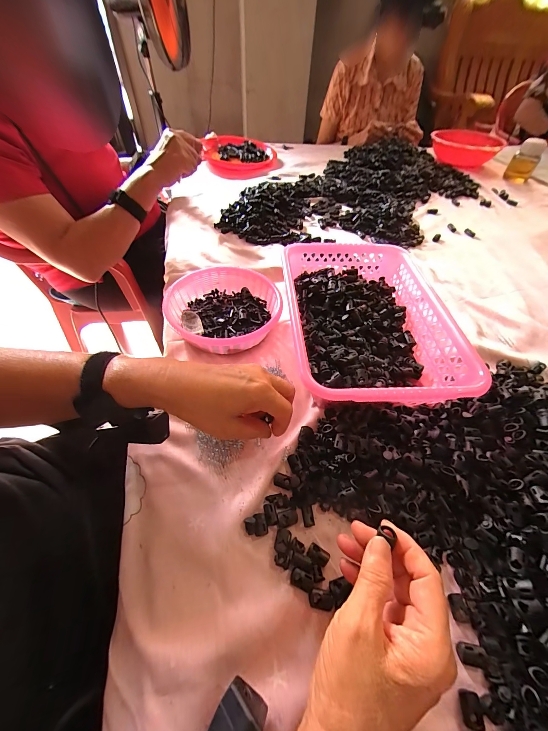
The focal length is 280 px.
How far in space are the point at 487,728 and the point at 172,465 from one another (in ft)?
1.07

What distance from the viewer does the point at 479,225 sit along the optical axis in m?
0.72

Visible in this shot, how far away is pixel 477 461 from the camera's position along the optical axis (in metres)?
0.30

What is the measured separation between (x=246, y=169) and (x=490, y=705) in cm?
107.7

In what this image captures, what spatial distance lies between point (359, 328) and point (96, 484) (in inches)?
15.81

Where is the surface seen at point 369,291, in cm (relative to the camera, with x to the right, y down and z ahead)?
(15.7, -12.2, 46.7)

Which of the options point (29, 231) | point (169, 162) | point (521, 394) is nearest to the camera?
point (521, 394)

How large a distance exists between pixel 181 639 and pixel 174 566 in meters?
0.05

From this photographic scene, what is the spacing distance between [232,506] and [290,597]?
91mm

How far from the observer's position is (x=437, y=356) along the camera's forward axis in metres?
0.39

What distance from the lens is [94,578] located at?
0.925ft

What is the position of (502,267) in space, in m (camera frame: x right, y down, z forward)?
(0.483, -0.206, 0.600)

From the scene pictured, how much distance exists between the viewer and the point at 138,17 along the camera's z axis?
1.19m

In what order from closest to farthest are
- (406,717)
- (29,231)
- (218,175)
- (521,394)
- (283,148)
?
(406,717), (521,394), (29,231), (218,175), (283,148)

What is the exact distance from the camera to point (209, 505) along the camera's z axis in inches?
11.48

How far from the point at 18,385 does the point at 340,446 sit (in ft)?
1.03

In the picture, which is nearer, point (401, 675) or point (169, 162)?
point (401, 675)

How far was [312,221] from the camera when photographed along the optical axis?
698 mm

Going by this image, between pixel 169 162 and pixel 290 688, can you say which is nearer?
pixel 290 688

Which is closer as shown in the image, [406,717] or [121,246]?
[406,717]

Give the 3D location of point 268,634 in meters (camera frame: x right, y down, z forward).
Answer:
(-0.005, 0.217, 0.230)

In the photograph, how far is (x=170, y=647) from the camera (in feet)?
0.73

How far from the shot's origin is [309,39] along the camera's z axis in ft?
5.59
